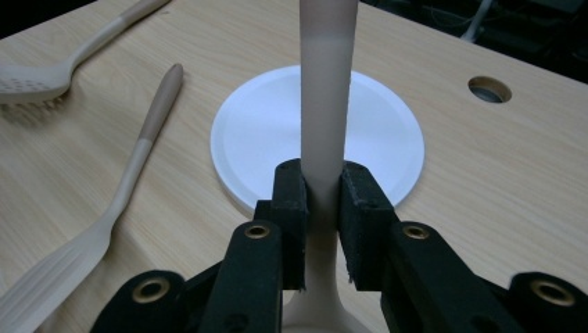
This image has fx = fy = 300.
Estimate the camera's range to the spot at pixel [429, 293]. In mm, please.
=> Its depth is about 52 millimetres.
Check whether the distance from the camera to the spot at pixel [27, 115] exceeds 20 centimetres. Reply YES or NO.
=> YES
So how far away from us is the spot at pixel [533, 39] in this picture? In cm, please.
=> I'd say 152.4 centimetres.
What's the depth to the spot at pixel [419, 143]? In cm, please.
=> Depth: 29.1 centimetres.
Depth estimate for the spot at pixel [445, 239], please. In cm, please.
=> About 24.6 centimetres from the camera.
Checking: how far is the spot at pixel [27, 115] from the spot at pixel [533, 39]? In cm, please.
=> About 201.7 centimetres, straight-line.
